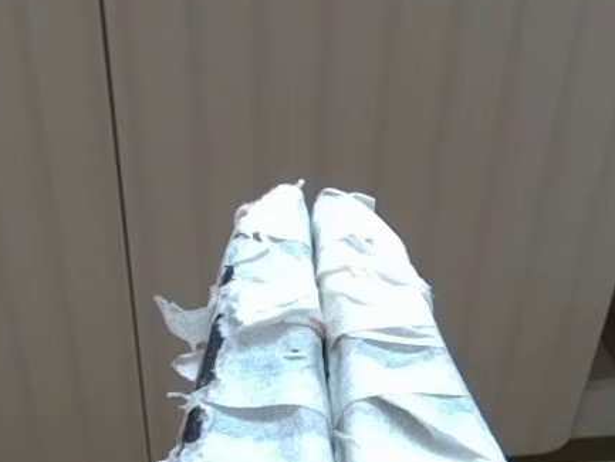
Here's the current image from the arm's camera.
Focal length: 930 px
- lens-to-spot at pixel column 237, row 179 distance: 70.3 cm
- range to the spot at pixel column 172, row 225: 71.9 cm
- range the spot at pixel column 47, row 196 to the spot at pixel column 172, row 225: 9.8 cm
- Euclidean distance the spot at pixel column 514, row 108 to the spot at pixel column 237, row 179: 21.3 cm
- depth to the spot at pixel column 47, row 196: 68.8 cm
- the spot at pixel column 514, row 108 camera depth: 70.9 cm
- lens-to-spot at pixel column 556, row 188 distance: 75.7 cm
- the spot at pixel column 75, row 368 distance to camera: 79.6 cm
